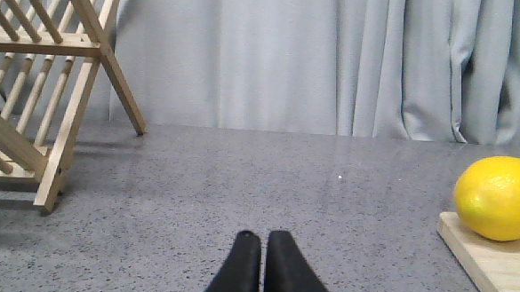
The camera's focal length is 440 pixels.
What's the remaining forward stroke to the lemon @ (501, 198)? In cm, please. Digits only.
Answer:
18.7
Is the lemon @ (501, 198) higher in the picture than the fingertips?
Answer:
yes
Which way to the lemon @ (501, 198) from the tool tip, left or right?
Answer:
right
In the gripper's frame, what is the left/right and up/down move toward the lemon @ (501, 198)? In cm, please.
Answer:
right 17.6, then down 8.3
